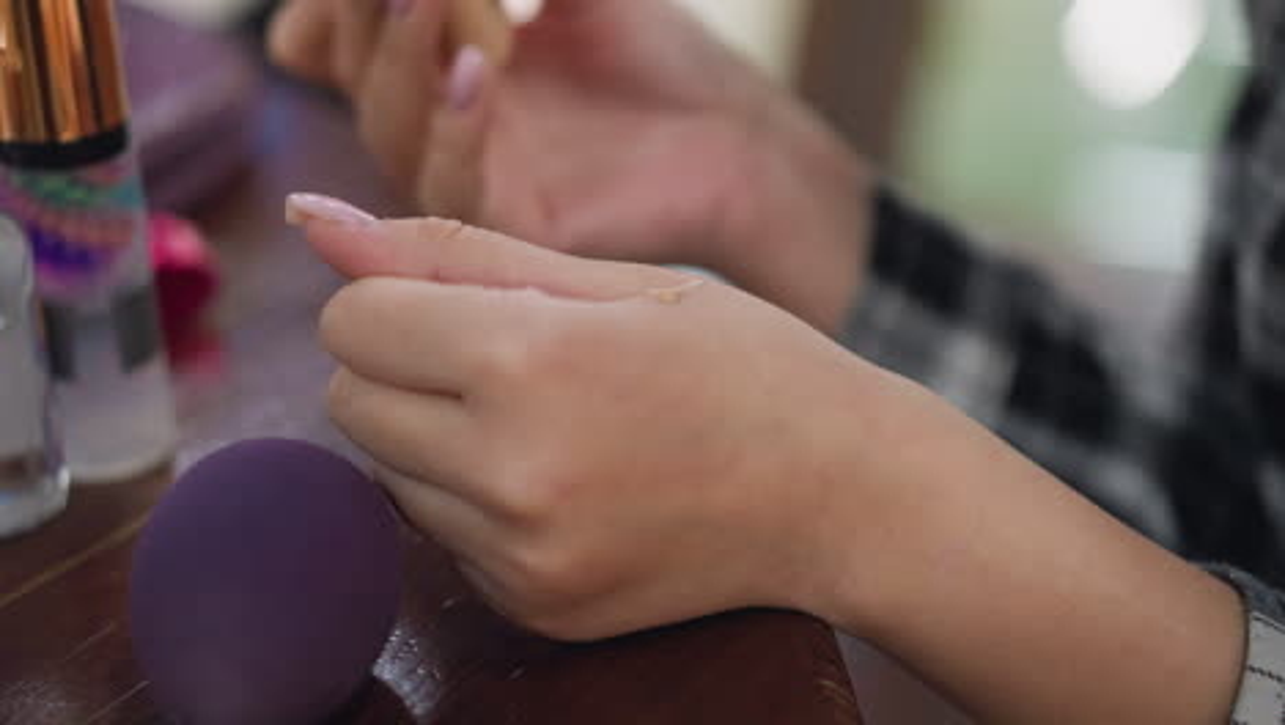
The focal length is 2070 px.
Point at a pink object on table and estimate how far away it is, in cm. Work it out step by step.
Location: (182, 278)
Edge pixels: (177, 218), (185, 347)
Size in the image = √((185 - 177)² + (347 - 218)²) = 129 px
Physical size ≈ 3.5 cm
Distance from the camera = focal length × physical size / size in the image = 2070 × 3.5 / 129 = 56.2 cm
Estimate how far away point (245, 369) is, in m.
0.539
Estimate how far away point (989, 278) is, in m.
0.678
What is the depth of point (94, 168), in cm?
46.5
